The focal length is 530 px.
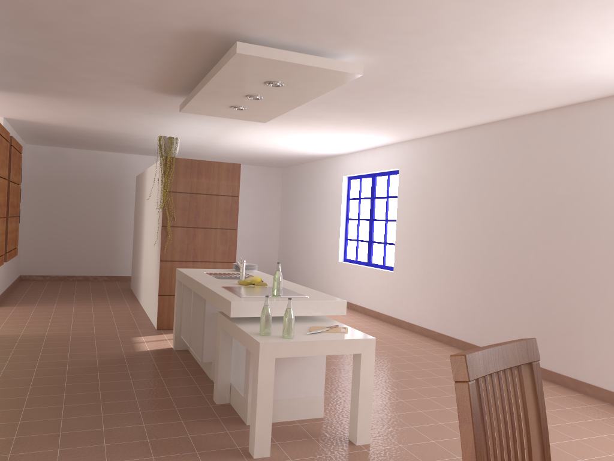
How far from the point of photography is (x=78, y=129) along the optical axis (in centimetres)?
765

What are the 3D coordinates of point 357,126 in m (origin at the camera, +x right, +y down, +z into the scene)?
(0.60, -1.23, 6.34)

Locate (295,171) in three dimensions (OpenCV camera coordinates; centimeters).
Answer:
(-23, -121, 1093)

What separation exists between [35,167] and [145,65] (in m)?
6.73

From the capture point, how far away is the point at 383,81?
170 inches

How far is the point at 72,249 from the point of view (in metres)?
10.1

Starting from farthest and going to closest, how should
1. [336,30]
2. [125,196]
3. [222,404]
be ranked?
[125,196]
[222,404]
[336,30]

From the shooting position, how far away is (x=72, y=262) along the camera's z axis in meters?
10.1

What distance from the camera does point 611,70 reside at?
3724mm

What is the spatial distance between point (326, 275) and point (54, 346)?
505 cm

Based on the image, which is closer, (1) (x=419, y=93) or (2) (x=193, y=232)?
(1) (x=419, y=93)

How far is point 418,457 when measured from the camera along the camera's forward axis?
10.1ft

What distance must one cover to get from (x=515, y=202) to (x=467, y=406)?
4.63 meters

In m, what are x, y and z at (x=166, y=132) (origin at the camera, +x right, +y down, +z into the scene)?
(-1.98, -1.38, 7.50)

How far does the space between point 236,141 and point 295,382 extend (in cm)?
520

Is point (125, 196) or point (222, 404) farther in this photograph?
point (125, 196)

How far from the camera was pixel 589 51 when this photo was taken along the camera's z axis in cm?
337

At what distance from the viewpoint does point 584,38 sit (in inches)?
124

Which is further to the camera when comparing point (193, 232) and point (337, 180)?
point (337, 180)

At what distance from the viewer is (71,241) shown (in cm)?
1007

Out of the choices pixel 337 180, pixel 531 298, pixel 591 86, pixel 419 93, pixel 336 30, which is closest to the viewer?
pixel 336 30

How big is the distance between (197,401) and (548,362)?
3.18 m

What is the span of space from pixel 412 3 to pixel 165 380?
3.28 m
